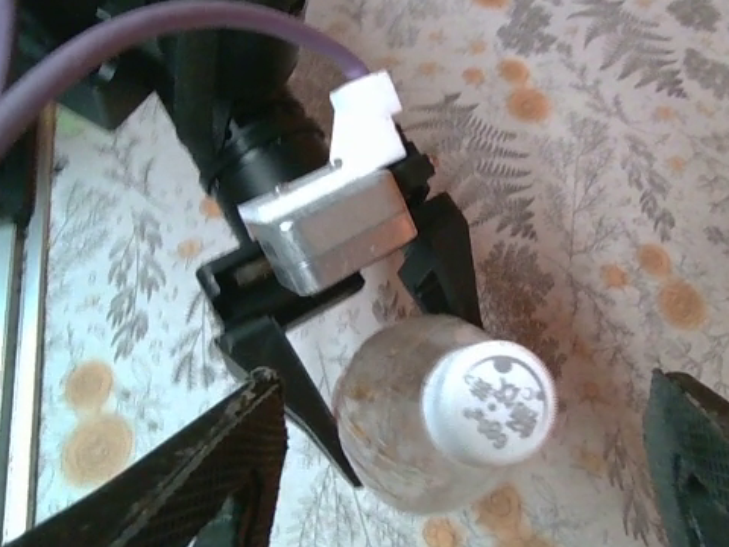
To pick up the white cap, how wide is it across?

32 mm

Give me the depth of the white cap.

139 mm

